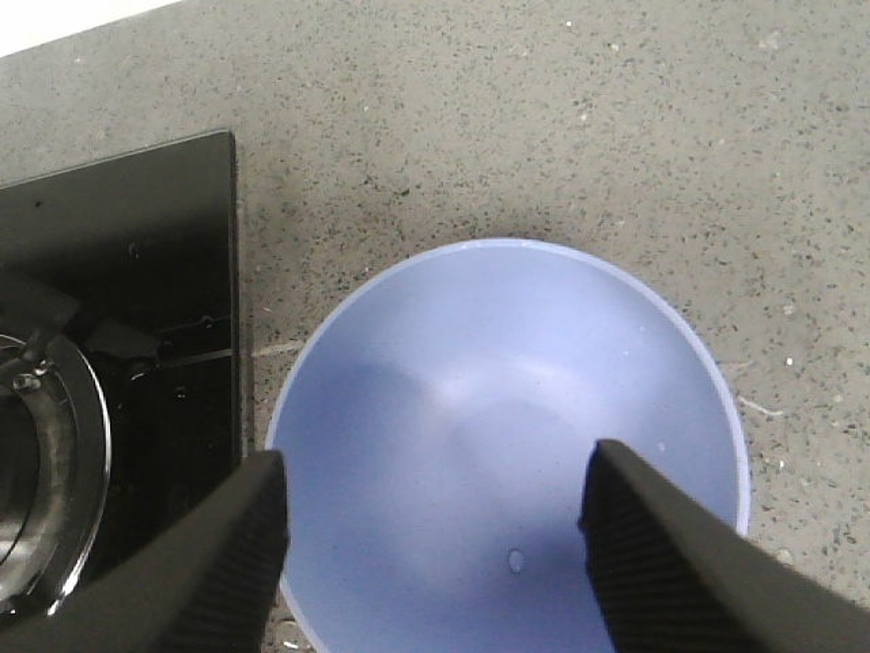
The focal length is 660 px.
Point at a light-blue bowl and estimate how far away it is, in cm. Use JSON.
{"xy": [445, 407], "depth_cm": 28.1}
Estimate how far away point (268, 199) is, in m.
0.35
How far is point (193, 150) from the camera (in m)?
0.37
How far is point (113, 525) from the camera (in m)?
0.30
